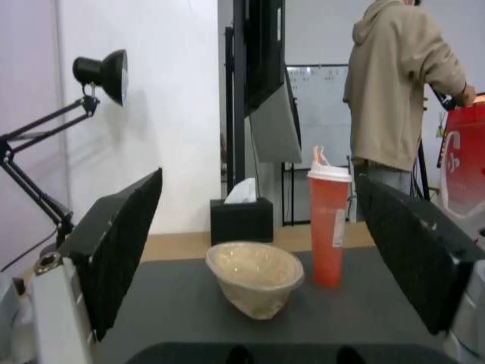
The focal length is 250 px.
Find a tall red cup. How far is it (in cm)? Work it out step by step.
Pixel: (330, 222)
Edge pixels: (310, 217), (345, 217)
Apparent size = 345 - 310 = 35 px
Physical size ≈ 6.9 cm
Depth = focal length × physical size / apparent size = 250 × 6.9 / 35 = 49.3 cm
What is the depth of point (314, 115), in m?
2.828
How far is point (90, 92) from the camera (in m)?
0.723
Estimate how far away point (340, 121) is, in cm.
286.3
